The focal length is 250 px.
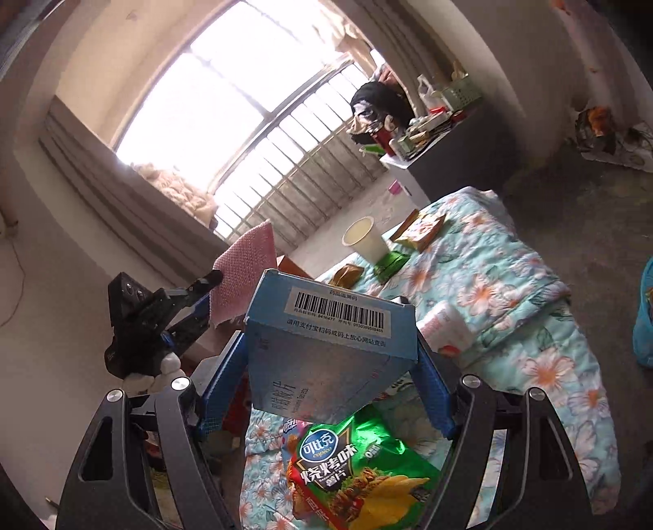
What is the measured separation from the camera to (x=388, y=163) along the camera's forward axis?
1.13 meters

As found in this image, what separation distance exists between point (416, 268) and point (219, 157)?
7.932 ft

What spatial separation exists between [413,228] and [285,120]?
2.02 meters

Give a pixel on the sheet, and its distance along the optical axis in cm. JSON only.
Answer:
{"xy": [244, 272], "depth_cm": 24.3}

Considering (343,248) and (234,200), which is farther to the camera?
(234,200)

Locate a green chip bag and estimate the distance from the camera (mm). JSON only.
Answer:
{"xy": [359, 468], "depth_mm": 213}

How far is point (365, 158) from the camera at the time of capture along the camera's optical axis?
2.21 m

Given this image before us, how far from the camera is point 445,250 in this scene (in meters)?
0.38

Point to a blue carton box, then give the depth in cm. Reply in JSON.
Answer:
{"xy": [326, 338], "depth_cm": 9.1}

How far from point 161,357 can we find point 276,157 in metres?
2.25

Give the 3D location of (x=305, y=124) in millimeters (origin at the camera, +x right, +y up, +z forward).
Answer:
(-166, 1296, 2001)

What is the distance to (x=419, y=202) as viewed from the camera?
1223 mm

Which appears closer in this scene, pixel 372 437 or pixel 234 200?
pixel 372 437

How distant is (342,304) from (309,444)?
292 millimetres

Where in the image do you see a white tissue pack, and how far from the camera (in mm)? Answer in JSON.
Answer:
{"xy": [444, 325], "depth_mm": 238}

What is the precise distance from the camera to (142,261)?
4.141ft

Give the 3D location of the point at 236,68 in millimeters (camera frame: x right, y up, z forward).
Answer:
(-838, 1931, 1747)

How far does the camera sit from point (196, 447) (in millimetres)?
51

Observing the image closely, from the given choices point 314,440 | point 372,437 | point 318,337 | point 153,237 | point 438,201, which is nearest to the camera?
point 318,337

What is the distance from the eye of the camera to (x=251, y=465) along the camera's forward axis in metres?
0.37

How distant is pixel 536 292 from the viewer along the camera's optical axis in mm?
220
